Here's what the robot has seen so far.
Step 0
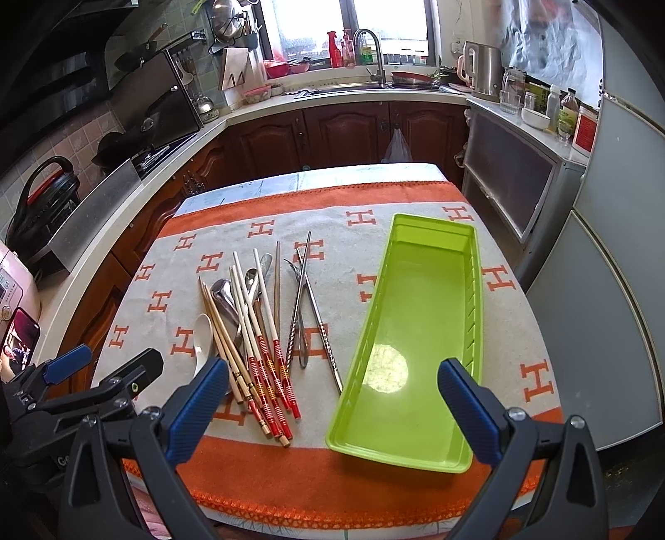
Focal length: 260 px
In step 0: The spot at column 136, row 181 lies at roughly 508 millimetres from the camera.
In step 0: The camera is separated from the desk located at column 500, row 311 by 269 millimetres.
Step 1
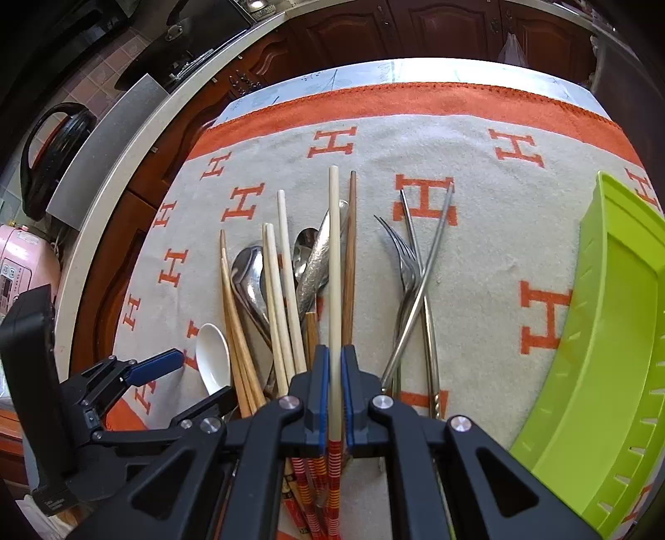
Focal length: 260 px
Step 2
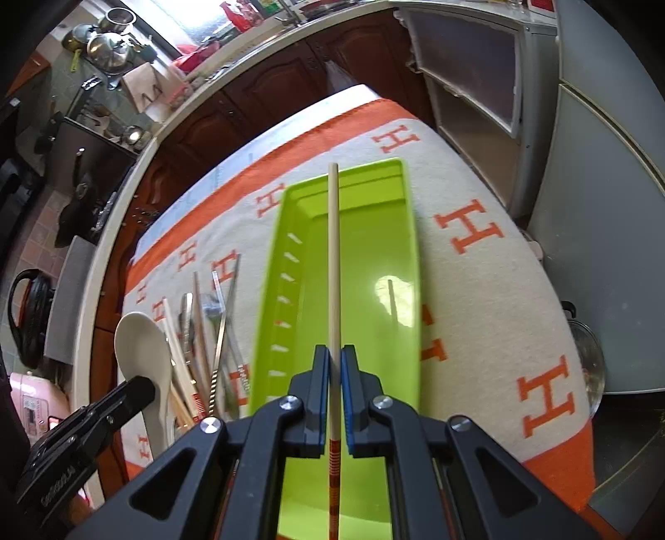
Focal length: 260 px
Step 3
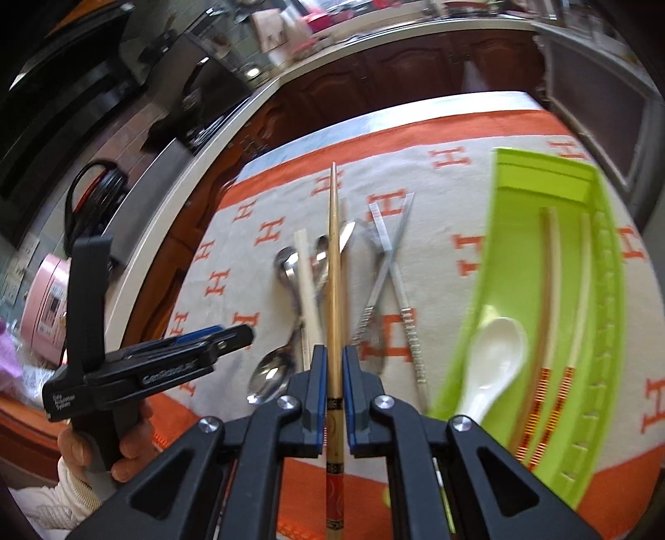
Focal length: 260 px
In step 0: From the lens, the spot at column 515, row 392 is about 204 millimetres away.
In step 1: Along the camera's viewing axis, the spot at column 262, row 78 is 531 millimetres out.
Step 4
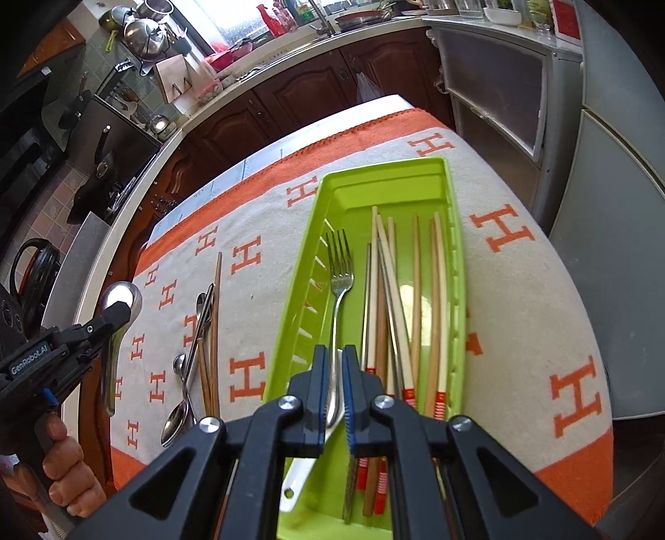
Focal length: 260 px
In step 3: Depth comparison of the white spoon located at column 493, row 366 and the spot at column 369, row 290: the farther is the spot at column 369, row 290.
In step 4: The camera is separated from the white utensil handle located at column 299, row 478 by 136 millimetres.
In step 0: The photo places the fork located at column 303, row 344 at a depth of 277 millimetres.
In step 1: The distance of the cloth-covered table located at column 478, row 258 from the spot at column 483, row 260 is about 4 millimetres.
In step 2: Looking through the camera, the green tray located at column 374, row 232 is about 223 millimetres away.
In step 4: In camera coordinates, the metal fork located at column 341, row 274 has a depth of 220 millimetres.
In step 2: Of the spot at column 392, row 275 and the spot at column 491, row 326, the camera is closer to the spot at column 491, row 326.
